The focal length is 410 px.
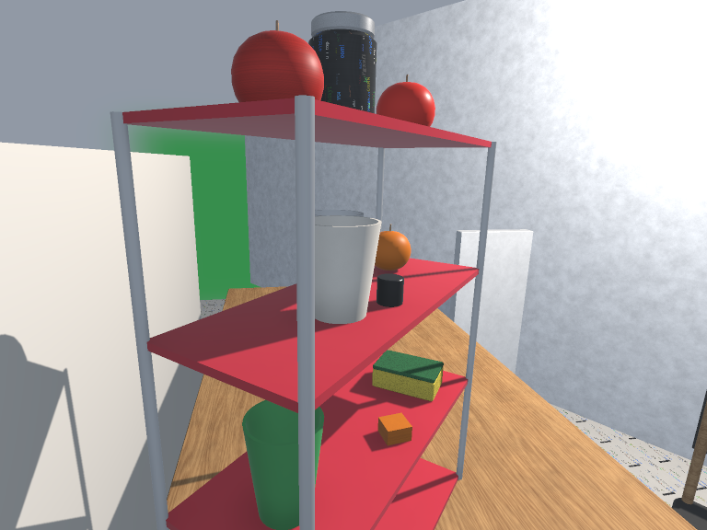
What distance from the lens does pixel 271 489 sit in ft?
1.19

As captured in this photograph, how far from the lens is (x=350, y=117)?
0.25 m

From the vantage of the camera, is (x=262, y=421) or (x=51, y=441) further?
(x=51, y=441)

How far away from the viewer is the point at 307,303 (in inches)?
9.29

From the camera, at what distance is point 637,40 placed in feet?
6.66

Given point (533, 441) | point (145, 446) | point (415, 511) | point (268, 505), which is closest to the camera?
point (268, 505)

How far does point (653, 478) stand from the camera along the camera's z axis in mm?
2022

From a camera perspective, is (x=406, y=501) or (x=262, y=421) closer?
(x=262, y=421)

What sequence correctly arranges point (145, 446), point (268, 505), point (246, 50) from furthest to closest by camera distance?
point (145, 446)
point (268, 505)
point (246, 50)

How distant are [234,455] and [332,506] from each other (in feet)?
1.33

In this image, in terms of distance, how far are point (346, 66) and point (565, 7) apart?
8.167ft

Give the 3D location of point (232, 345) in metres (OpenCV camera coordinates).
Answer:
(-0.102, 0.067, 0.339)

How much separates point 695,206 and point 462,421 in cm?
203.0

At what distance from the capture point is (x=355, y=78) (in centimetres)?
38.7

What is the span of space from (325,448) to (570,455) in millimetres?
540

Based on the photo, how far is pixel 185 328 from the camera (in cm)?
37.2

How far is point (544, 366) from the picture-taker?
2618 millimetres

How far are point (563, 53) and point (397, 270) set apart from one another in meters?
2.32

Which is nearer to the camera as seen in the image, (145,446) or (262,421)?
(262,421)

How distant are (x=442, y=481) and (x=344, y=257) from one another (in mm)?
516

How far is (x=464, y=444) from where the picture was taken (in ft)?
2.25

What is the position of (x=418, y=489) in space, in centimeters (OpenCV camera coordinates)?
(10.6, 36.8, 66.9)

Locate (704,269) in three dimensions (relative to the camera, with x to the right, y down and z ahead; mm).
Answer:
(1698, 19, 1990)
